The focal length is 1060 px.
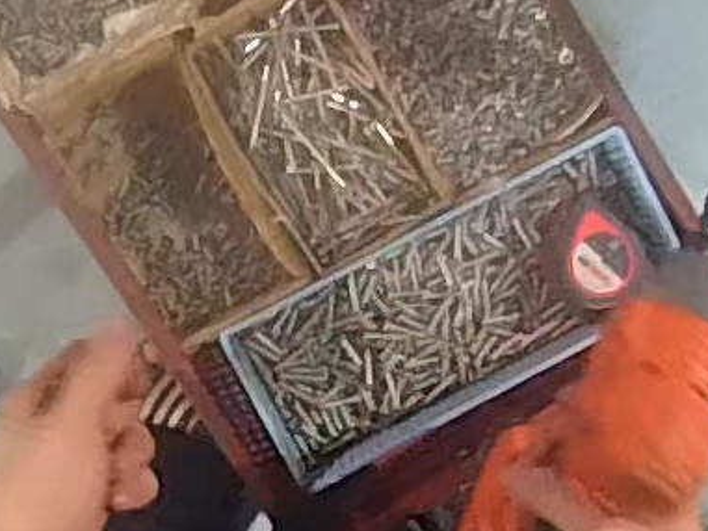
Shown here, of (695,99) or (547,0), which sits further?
(695,99)

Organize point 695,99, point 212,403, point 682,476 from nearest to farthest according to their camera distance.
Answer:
1. point 682,476
2. point 212,403
3. point 695,99

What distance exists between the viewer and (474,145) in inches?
28.61

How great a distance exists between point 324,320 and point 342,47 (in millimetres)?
186

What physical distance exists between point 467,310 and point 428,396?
0.215 feet

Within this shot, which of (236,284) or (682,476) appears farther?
(236,284)

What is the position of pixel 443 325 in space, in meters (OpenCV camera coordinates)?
(0.062, 0.042, 0.733)

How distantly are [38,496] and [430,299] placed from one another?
337mm

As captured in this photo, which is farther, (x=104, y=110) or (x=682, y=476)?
(x=104, y=110)

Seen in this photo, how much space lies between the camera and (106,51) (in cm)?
68.1

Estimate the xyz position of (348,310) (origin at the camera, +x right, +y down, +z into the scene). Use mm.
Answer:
(-4, 31, 735)

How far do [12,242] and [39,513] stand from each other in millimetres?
933

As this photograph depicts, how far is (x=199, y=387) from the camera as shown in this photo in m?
0.689

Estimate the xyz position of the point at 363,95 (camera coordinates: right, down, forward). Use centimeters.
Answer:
(0.6, -11.2, 70.3)

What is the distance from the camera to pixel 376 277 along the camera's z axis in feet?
2.393

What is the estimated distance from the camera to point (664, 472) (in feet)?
1.365

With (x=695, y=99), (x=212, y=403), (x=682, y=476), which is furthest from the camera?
(x=695, y=99)

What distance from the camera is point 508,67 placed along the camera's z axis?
0.728m

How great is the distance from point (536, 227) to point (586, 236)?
41 millimetres

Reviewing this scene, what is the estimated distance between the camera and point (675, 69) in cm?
147.0

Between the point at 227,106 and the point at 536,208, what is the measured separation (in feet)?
0.724

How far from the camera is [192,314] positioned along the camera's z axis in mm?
739

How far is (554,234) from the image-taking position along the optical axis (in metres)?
0.732
